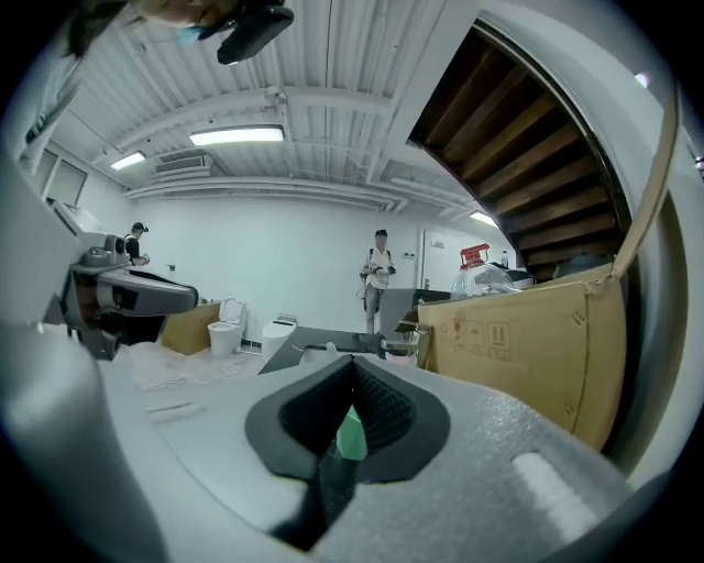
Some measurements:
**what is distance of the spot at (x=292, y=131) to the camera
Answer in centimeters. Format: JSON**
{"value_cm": 153}

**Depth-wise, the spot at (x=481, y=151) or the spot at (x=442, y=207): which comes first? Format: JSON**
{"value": "spot at (x=481, y=151)"}

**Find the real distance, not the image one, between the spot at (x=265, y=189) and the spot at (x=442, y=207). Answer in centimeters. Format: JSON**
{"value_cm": 297}

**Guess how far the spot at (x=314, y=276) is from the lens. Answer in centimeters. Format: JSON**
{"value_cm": 246}

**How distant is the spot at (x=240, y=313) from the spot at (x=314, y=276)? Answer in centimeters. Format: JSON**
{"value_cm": 124}

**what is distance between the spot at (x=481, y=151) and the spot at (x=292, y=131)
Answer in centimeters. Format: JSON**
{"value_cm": 202}

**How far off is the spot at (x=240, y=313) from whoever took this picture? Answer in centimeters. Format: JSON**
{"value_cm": 213}

